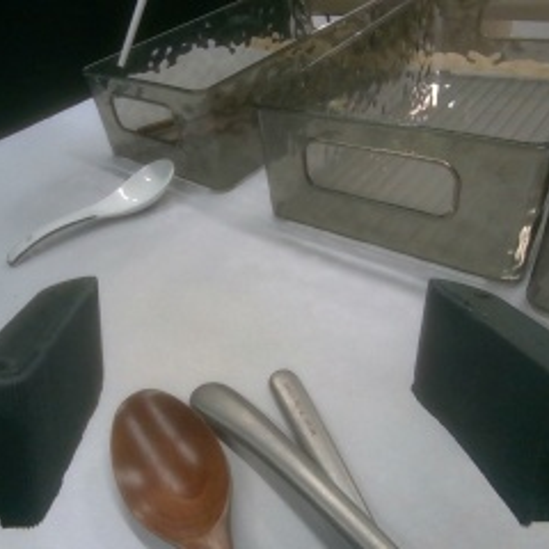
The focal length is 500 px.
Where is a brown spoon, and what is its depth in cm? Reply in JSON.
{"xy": [170, 463], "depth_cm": 18.3}
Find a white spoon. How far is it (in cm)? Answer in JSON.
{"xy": [138, 193], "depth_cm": 36.4}
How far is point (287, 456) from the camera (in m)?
0.191
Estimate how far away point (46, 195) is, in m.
0.415
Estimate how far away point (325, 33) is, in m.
0.376
